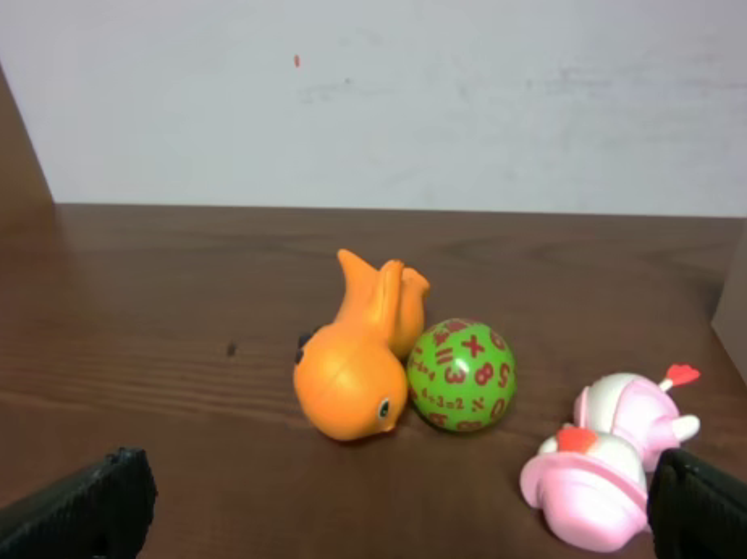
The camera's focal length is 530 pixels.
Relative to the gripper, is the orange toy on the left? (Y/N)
Y
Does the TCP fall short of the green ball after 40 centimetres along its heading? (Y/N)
N
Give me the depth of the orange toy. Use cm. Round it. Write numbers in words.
thirty centimetres
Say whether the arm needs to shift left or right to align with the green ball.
right
